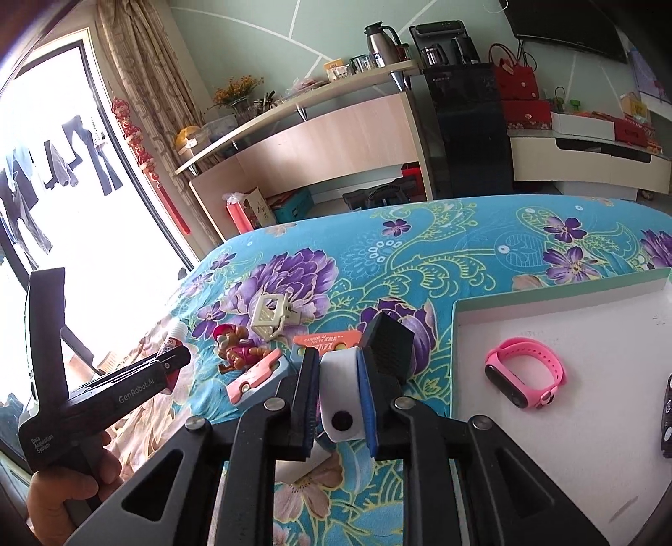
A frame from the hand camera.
1. Length of the straight line joining the orange knife at pixel (328, 340) and the spot at (155, 175) in m?
Around 1.549 m, point to point.
2. Is the white charger at pixel (341, 403) more in the foreground than the pink watch at pixel (524, 371)?
yes
3. Check which of the orange knife at pixel (328, 340) and the white hair clip at pixel (271, 316) is farther from the camera.
Looks like the white hair clip.
4. What is the depth value of the spot at (424, 316) in m?
Roughly 0.237 m from the viewpoint.
5. How far from the camera would you say the spot at (498, 146) is in m?
I'd estimate 0.865 m.
6. Please tell me the depth of the spot at (432, 158) as seen from the camera. I need it in m.
I'd say 1.287 m.
7. How far into the scene is the flowered bed cover at pixel (420, 261), counting from the camera in m?
About 0.292 m from the camera.
8. Depth of the spot at (518, 223) from the viewer in m?
Depth: 0.267 m.
